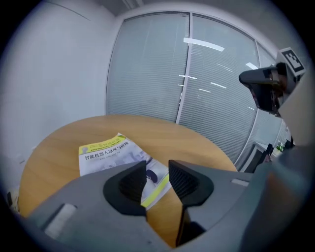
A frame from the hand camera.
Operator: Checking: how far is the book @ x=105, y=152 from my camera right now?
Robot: 21.1 centimeters
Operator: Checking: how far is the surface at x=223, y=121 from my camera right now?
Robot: 70.7 centimeters
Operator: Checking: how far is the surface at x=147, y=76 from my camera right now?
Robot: 79.1 centimeters
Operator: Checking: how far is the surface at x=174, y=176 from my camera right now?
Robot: 8.2 centimeters
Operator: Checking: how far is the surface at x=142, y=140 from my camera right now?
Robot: 34.9 centimeters
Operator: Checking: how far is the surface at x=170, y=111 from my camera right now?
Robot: 84.5 centimeters
